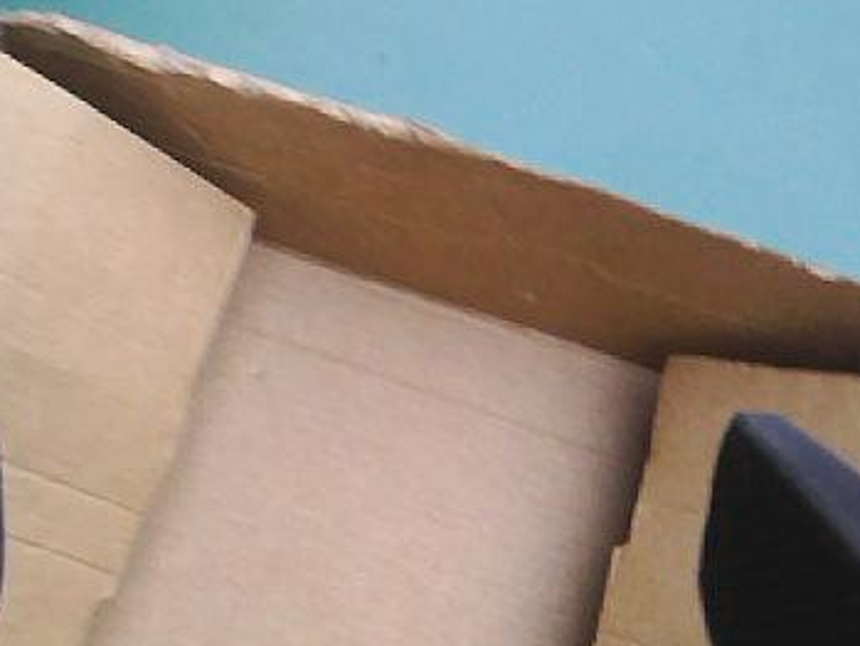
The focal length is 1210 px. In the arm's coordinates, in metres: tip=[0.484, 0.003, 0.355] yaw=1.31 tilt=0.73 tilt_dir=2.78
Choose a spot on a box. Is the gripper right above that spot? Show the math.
Box: pixel (309, 361)
Spot straight below the gripper: (261, 590)
Offset right in the image ≈ 0.013 m
Offset up in the image ≈ 0.073 m
Image right, in the arm's axes = (cos(yaw), sin(yaw)) = (cos(1.31), sin(1.31)) = (0.258, 0.966)
Image up, in the arm's axes = (-sin(yaw), cos(yaw)) = (-0.966, 0.258)
Move = offset right × image right + offset up × image up = 0.013 × (0.258, 0.966) + 0.073 × (-0.966, 0.258) = (-0.067, 0.031) m
Goal = tip + move = (0.484, 0.003) + (-0.067, 0.031) = (0.417, 0.034) m
Length of the move = √((-0.067)² + 0.031²) = 0.074 m
Lined up (within 0.02 m)? 0.074 ≥ 0.02, so no
